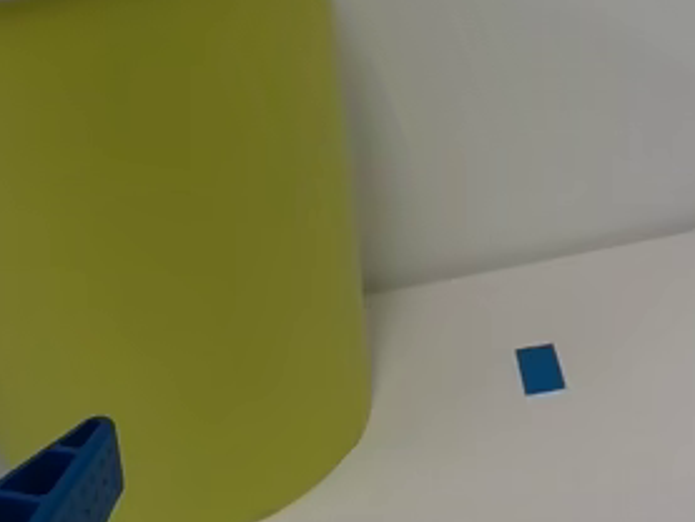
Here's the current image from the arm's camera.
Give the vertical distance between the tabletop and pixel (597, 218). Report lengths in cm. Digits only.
1.6
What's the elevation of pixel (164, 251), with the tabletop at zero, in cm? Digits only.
12.8
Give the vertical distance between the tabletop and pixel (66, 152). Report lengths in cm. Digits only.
17.3
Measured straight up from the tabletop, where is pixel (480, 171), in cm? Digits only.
5.8
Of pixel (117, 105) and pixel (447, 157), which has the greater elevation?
pixel (117, 105)
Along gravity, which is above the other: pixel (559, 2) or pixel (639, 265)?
pixel (559, 2)
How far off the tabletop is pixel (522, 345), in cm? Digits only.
0.0
